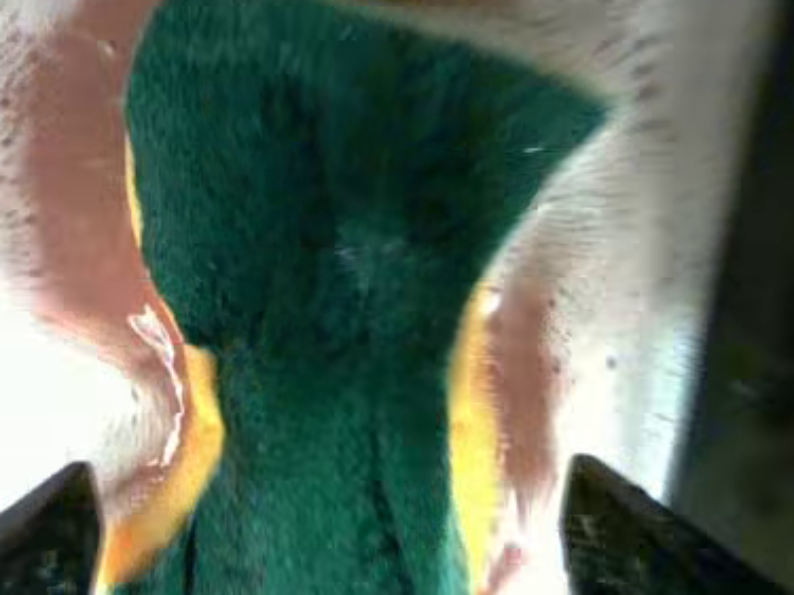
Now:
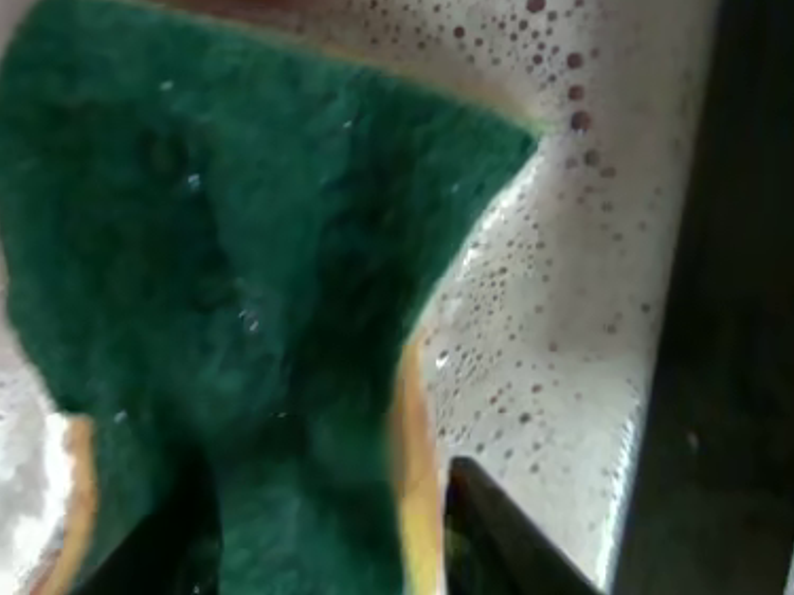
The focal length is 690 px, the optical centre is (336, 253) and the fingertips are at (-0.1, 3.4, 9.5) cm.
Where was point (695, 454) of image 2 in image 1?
[741, 393]
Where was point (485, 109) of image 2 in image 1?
[563, 80]
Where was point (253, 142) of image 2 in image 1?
[358, 101]
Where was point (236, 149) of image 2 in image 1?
[343, 106]
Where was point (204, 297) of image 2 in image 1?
[312, 236]
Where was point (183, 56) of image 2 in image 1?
[301, 22]
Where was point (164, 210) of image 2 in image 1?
[281, 158]
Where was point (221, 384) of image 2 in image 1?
[322, 315]
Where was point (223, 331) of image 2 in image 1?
[326, 268]
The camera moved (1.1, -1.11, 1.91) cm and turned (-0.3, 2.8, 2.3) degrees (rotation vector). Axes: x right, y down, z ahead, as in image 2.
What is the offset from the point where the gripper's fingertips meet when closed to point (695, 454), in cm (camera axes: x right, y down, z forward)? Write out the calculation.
Same point in image 1: (741, 393)
Lens distortion: small
Corrected for the turn = (741, 393) rotated by (0.3, -2.8, -2.3) degrees = (702, 370)
Shift in y = 370 - 454 = -84 px
Pixels from centre = 370 - 253 = 117 px
Depth = (focal length × move down - pixels from centre × move ahead) / shift = (690 × (-1.11) - 117 × 1.91) / (-84) = (-765.9 - 223.47) / (-84) = -989.37 / (-84) = 11.8 cm
Right of the camera = (x - centre x) × depth / focal length = (695 - 336) × 11.8 / 690 = 6.1 cm
Down from the camera = (y - centre y) × depth / focal length = (454 - 253) × 11.8 / 690 = 3.4 cm
From the fingertips = (right, down, depth) - fingertips = (6.1, 3.4, 11.8) - (-0.1, 3.4, 9.5) = (6.2, 0.0, 2.3) cm
Would closing now pinch that exact spot? no
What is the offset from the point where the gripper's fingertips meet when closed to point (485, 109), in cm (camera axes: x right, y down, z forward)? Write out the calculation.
Same point in image 1: (563, 80)
Lens distortion: small
Corrected for the turn = (563, 80) rotated by (0.3, -2.8, -2.3) degrees = (519, 70)
Shift in y = 70 - 109 = -39 px
Pixels from centre = 70 - 253 = -183 px
Depth = (focal length × move down - pixels from centre × move ahead) / shift = (690 × (-1.11) - (-183) × 1.91) / (-39) = (-765.9 - (-349.53)) / (-39) = -416.37 / (-39) = 10.7 cm
Right of the camera = (x - centre x) × depth / focal length = (485 - 336) × 10.7 / 690 = 2.3 cm
Down from the camera = (y - centre y) × depth / focal length = (109 - 253) × 10.7 / 690 = -2.2 cm
From the fingertips = (right, down, depth) - fingertips = (2.3, -2.2, 10.7) - (-0.1, 3.4, 9.5) = (2.4, -5.6, 1.2) cm
Would closing now pinch that exact spot? no
